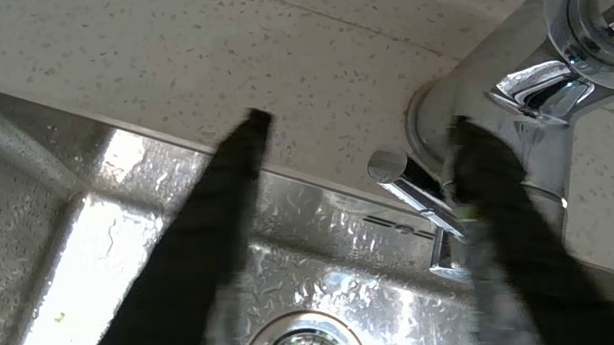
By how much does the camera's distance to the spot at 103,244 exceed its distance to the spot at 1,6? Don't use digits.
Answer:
eighteen centimetres
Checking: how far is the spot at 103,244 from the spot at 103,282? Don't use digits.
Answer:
three centimetres
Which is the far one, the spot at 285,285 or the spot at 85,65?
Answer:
the spot at 285,285
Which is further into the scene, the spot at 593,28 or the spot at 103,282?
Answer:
the spot at 103,282
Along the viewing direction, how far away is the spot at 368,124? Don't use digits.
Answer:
twenty-four centimetres
